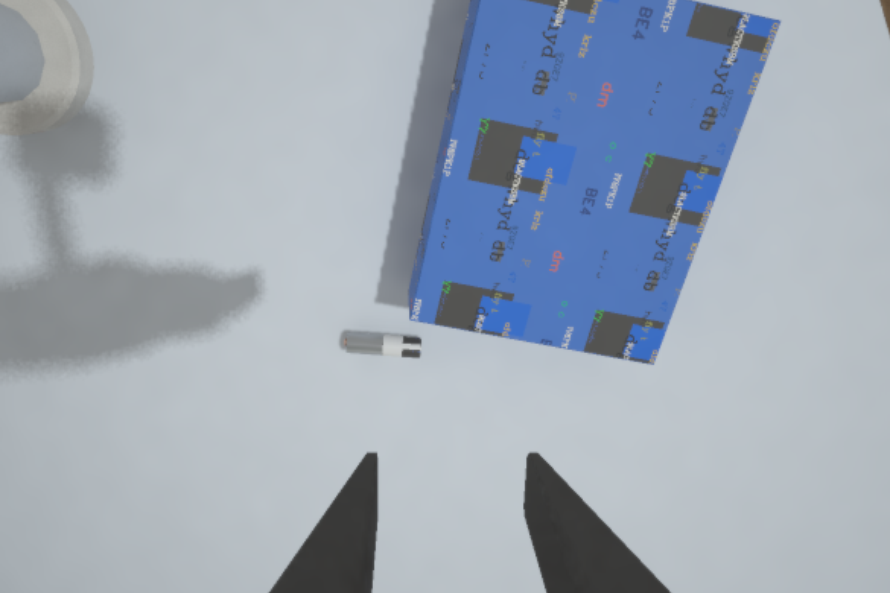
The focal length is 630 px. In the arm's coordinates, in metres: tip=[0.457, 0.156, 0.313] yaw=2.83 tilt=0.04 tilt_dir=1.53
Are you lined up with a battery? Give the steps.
Battery: pixel (384, 344)
Spot straight below the gripper: (419, 223)
Gap right in the image: about -0.023 m
Gap up in the image: about -0.079 m
Image right, in the arm's axes = (cos(yaw), sin(yaw)) = (cos(2.83), sin(2.83)) = (-0.952, 0.307)
Image up, in the arm's axes = (-sin(yaw), cos(yaw)) = (-0.307, -0.952)
Move = gap right * image right + gap up * image up = -0.023 * (-0.952, 0.307) + (-0.079) * (-0.307, -0.952) = (0.046, 0.068) m
Goal = tip + move = (0.457, 0.156) + (0.046, 0.068) = (0.503, 0.224) m
Length of the move = sqrt(0.046^2 + 0.068^2) = 0.082 m
Lined up (within 0.02 m)? 0.082 >= 0.02, so no
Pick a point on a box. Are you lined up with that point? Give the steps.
Box: pixel (580, 158)
Spot straight below the gripper: (419, 223)
Gap right in the image: about 0.085 m
Gap up in the image: about 0.047 m
Image right, in the arm's axes = (cos(yaw), sin(yaw)) = (cos(2.83), sin(2.83)) = (-0.952, 0.307)
Image up, in the arm's axes = (-sin(yaw), cos(yaw)) = (-0.307, -0.952)
Move = gap right * image right + gap up * image up = 0.085 * (-0.952, 0.307) + 0.047 * (-0.307, -0.952) = (-0.095, -0.019) m
Goal = tip + move = (0.457, 0.156) + (-0.095, -0.019) = (0.362, 0.137) m
Length of the move = sqrt((-0.095)^2 + (-0.019)^2) = 0.097 m
Lined up (within 0.02 m)? 0.097 >= 0.02, so no
